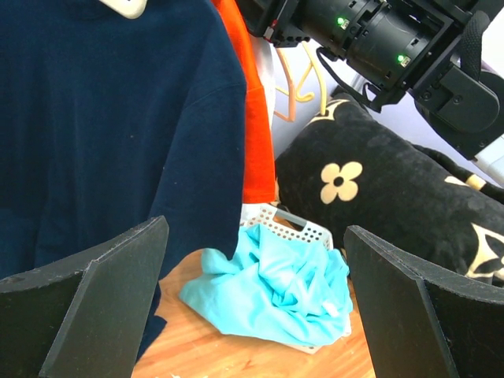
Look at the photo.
1. What's the horizontal offset of the navy t-shirt at [123, 118] from the tool tip in this view?
a. 148 mm right
b. 148 mm left
b
2. Say the depth of the navy t-shirt at [123, 118].
a. 722 mm
b. 70 mm
c. 153 mm
d. 332 mm
d
